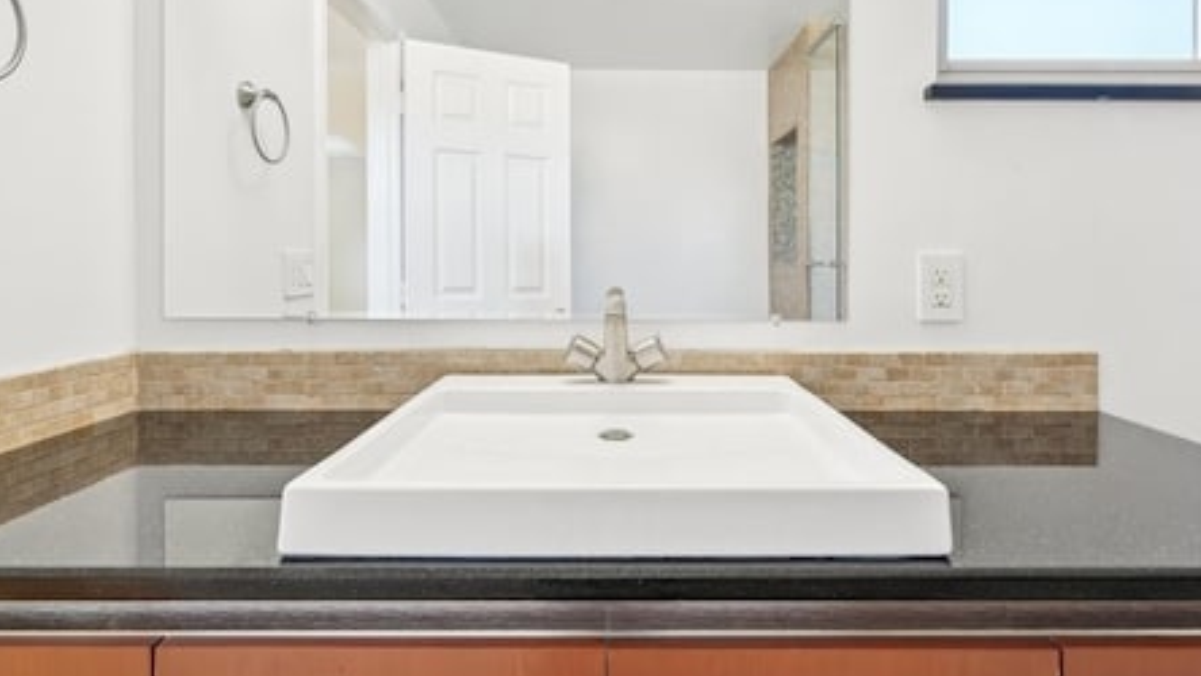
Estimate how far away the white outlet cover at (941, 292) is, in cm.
131.8
